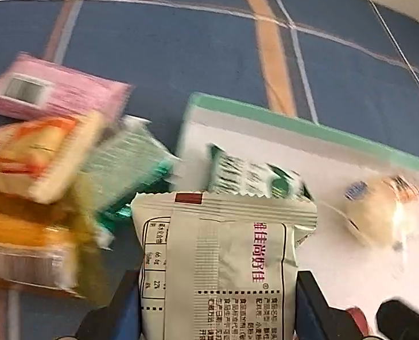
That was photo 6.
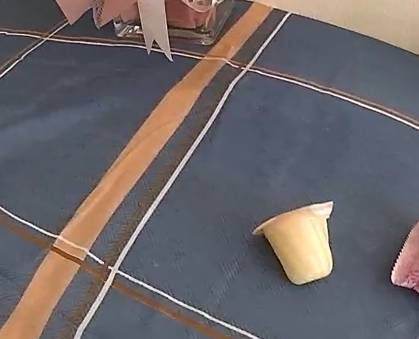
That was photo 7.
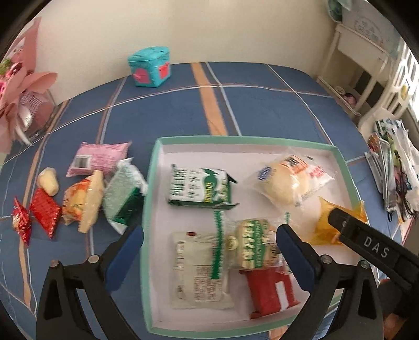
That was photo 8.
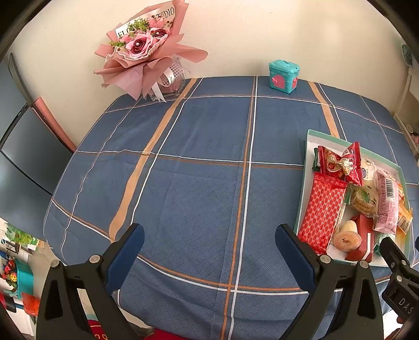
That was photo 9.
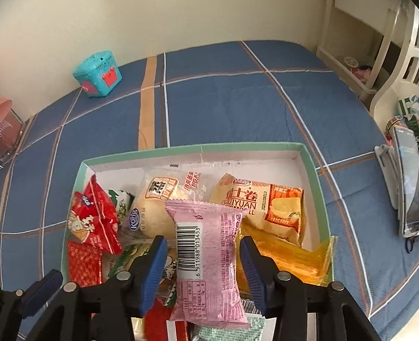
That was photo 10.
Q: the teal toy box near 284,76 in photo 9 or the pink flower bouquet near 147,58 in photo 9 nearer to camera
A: The pink flower bouquet.
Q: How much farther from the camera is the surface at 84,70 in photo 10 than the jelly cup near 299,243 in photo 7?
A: 7.2 cm.
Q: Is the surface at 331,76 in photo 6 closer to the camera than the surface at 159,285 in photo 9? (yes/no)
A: No.
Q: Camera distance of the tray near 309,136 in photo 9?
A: 27.3 cm.
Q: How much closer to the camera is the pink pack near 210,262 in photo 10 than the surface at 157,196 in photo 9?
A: 17.4 cm.
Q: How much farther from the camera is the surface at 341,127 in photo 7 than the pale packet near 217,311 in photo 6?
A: 20.3 cm.
